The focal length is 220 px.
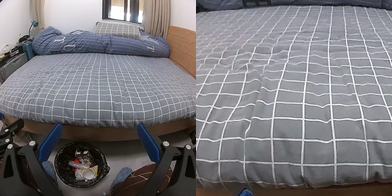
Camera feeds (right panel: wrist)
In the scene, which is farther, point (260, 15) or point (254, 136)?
point (260, 15)

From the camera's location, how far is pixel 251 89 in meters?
0.442

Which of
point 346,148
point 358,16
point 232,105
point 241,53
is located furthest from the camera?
point 358,16

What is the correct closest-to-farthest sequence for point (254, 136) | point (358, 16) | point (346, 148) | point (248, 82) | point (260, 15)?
point (346, 148), point (254, 136), point (248, 82), point (358, 16), point (260, 15)

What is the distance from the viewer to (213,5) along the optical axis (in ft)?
3.626

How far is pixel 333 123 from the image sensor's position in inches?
13.49

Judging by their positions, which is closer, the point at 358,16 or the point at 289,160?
the point at 289,160

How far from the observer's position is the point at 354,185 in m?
0.349

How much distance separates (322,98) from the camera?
39.8 cm

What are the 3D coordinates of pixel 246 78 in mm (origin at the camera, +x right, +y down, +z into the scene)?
(-103, -42, 476)

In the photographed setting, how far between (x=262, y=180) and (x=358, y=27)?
23.57 inches

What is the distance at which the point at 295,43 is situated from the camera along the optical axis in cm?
60.6

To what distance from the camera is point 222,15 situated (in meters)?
1.041

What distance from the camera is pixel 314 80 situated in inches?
17.74

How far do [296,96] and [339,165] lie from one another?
150 mm

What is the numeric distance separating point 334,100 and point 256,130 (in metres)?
0.145

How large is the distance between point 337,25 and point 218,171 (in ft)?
2.013

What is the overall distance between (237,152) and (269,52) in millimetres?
313

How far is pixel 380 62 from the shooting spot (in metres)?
0.493

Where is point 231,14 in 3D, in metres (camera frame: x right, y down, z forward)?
(-0.324, -0.415, 1.024)

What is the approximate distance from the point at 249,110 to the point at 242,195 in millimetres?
294

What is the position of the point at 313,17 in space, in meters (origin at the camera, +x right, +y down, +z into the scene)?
(0.063, -0.319, 0.841)

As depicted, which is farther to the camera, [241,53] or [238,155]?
[241,53]
